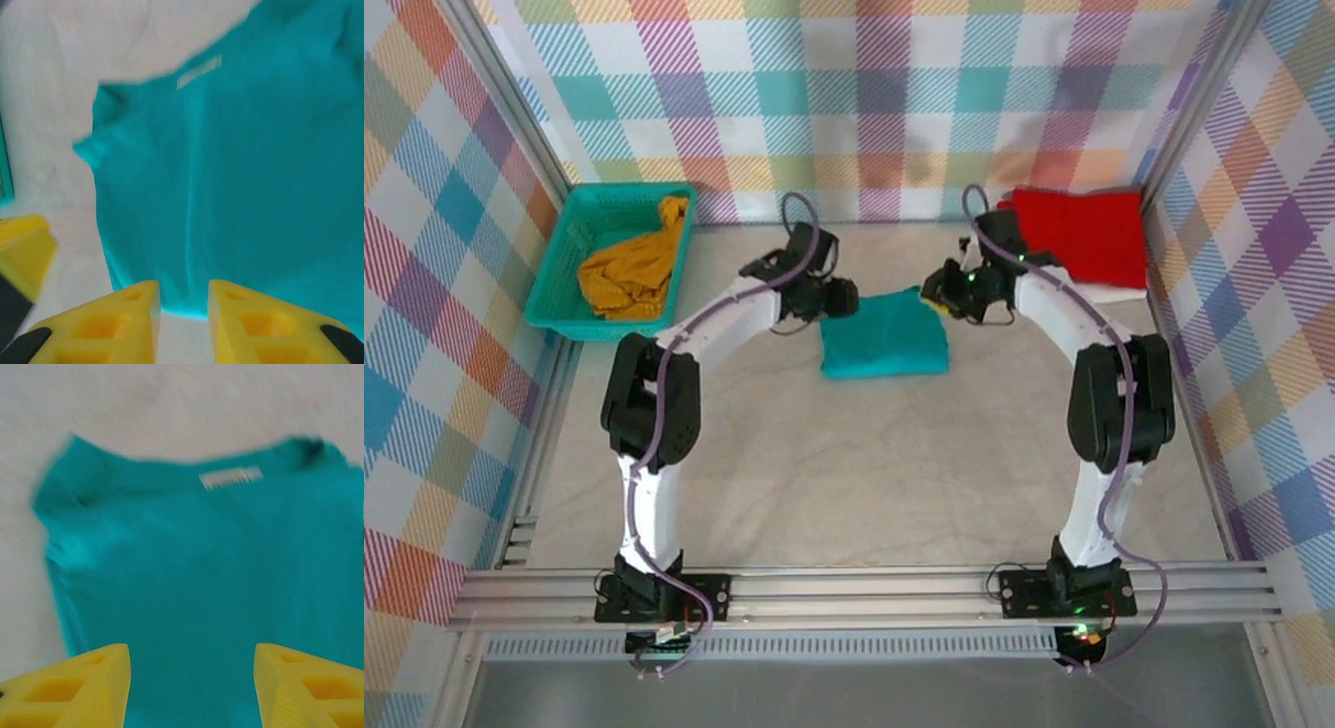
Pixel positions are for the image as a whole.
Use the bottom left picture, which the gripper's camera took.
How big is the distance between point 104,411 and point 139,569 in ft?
0.35

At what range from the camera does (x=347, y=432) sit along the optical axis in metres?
0.26

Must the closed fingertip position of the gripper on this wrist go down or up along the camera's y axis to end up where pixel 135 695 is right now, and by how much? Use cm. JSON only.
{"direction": "down", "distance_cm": 4.3}

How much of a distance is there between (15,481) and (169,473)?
0.09 m

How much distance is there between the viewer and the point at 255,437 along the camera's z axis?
0.23 metres

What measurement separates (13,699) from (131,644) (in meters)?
0.10

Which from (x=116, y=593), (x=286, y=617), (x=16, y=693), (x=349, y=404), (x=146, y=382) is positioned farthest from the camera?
(x=349, y=404)

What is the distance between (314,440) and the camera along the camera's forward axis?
0.25m

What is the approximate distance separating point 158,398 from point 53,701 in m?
0.19

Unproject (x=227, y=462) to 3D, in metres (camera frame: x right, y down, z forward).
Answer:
(0.033, -0.061, 0.218)

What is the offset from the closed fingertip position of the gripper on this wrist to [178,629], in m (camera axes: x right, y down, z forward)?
(-0.005, 0.012, 0.077)

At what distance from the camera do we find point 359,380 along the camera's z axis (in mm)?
272

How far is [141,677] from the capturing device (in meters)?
0.16

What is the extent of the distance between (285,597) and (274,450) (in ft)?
0.39

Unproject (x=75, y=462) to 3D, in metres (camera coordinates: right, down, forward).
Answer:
(-0.065, -0.051, 0.182)

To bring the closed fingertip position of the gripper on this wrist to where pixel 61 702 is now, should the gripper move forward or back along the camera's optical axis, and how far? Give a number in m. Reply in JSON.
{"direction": "back", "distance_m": 0.032}

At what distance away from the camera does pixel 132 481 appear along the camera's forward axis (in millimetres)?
193

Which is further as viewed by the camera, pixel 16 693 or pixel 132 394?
pixel 132 394

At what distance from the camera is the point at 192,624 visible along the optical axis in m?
0.17

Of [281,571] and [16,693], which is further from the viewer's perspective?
[281,571]

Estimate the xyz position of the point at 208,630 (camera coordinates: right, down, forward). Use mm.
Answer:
(16, 50, 175)

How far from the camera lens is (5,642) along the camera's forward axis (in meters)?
0.17

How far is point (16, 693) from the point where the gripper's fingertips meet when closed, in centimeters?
4.8

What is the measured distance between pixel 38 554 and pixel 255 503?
13.7 cm

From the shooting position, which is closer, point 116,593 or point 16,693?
point 16,693

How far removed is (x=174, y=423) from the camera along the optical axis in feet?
0.68

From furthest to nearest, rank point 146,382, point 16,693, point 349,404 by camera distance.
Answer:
point 349,404, point 146,382, point 16,693
